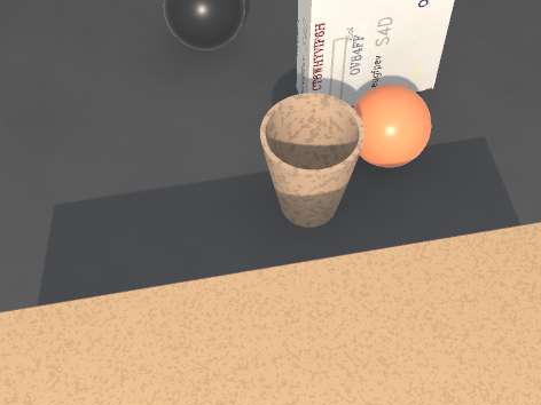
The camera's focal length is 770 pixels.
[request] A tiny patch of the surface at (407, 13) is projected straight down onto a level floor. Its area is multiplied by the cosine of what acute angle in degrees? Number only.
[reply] 90
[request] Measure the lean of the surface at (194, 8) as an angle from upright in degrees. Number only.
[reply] 40
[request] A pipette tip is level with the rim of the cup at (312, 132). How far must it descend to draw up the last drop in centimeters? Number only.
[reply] 5
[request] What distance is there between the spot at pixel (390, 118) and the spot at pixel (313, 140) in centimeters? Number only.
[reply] 4
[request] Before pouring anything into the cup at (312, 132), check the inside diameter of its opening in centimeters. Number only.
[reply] 4
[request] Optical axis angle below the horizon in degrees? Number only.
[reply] 55
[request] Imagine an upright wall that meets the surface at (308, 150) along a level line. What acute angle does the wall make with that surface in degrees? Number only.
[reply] 10
